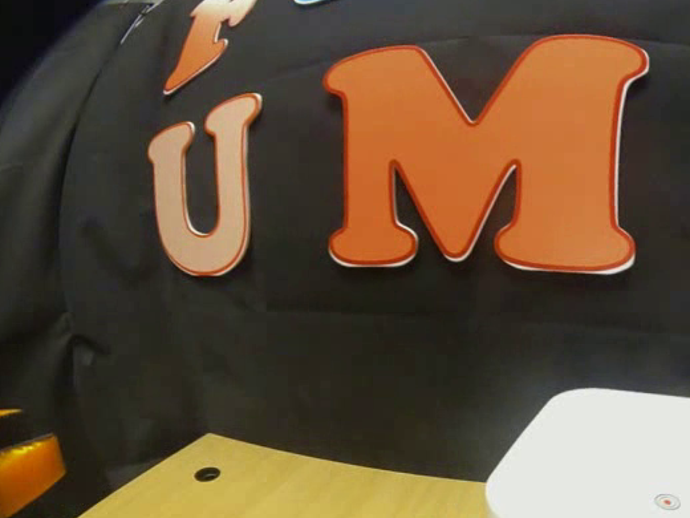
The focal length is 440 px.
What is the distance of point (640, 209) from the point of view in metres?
0.353

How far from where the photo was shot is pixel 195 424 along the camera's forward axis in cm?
86.3

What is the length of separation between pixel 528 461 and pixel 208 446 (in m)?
0.781

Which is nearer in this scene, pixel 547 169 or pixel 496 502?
pixel 496 502

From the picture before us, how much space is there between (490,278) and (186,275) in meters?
0.518

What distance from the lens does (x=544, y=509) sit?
14.5 centimetres

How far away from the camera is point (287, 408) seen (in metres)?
0.679

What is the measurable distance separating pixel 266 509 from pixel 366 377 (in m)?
0.289

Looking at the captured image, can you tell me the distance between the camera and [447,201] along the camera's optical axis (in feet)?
1.470

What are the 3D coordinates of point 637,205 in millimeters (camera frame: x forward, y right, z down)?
(354, 280, -76)

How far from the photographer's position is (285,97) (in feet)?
1.781

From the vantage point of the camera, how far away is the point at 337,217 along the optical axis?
523 millimetres

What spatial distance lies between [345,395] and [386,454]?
0.130 metres

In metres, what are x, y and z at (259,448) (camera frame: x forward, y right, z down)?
(0.765, -0.200, 0.387)

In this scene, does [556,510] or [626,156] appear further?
[626,156]

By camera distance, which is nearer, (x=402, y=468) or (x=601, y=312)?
(x=601, y=312)

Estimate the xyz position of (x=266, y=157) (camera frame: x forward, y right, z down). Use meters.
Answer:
(0.570, -0.120, -0.157)

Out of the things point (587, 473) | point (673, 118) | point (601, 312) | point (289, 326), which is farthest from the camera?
point (289, 326)

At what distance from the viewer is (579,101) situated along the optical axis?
0.364 m

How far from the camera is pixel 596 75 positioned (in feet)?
1.150

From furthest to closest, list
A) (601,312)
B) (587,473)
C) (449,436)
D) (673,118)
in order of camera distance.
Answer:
(449,436) → (601,312) → (673,118) → (587,473)

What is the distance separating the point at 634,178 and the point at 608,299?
6.00 inches

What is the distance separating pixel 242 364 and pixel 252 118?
0.427 m
